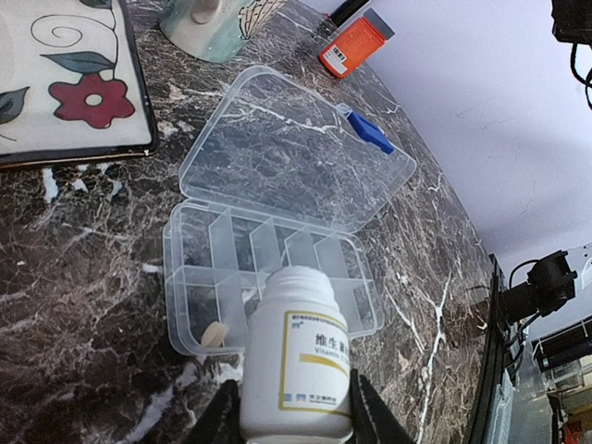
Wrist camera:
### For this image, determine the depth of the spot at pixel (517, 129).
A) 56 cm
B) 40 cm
A)

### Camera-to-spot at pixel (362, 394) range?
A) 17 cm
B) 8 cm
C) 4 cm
B)

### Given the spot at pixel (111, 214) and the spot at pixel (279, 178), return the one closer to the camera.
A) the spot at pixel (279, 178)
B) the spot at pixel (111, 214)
B)

